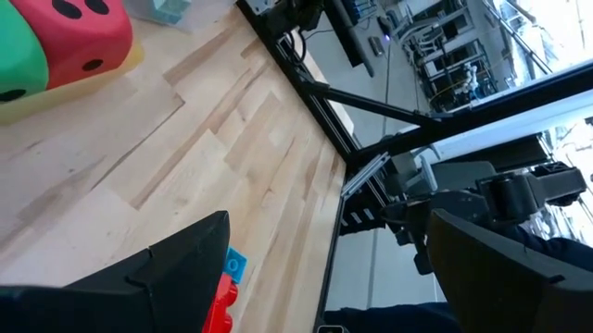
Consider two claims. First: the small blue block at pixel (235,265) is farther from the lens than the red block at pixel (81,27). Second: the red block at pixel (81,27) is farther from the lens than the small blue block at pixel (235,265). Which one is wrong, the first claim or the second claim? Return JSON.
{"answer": "the second claim"}
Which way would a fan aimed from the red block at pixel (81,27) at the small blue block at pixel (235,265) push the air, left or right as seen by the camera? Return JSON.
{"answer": "right"}
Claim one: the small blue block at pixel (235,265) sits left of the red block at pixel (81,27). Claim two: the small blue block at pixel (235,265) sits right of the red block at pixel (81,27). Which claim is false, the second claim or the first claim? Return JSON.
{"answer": "the first claim"}
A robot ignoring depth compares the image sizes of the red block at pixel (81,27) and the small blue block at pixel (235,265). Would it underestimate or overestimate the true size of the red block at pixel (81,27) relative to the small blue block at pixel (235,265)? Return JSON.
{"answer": "overestimate"}
